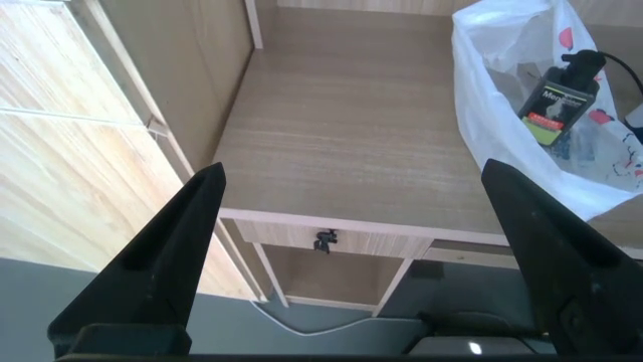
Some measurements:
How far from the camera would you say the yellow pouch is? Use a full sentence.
This image doesn't seem to have a yellow pouch in it.
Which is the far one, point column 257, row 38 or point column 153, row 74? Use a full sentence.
Between point column 153, row 74 and point column 257, row 38, the one that lies farther from the camera is point column 257, row 38.
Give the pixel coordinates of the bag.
column 492, row 121
